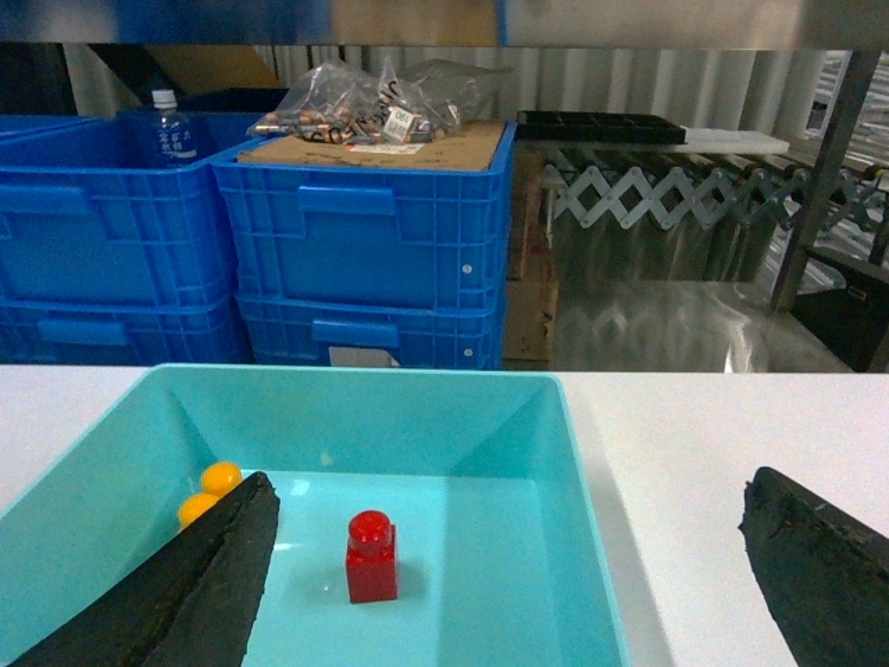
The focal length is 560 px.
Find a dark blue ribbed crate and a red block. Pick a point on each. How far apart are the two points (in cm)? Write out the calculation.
Dark blue ribbed crate: at (100, 228), depth ~ 60.2 cm
Red block: at (371, 566), depth ~ 34.6 cm
Gap in the image plane ~ 42.1 cm
Depth gap = 60.2 - 34.6 = 25.6 cm
Straight-line distance = sqrt(gap in the image plane**2 + depth gap**2) = sqrt(42.1**2 + 25.6**2) = 49.3 cm
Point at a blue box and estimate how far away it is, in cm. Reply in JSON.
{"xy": [467, 457], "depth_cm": 45.4}
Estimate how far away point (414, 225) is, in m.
0.60
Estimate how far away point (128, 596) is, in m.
0.07
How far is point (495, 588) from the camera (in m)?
0.37
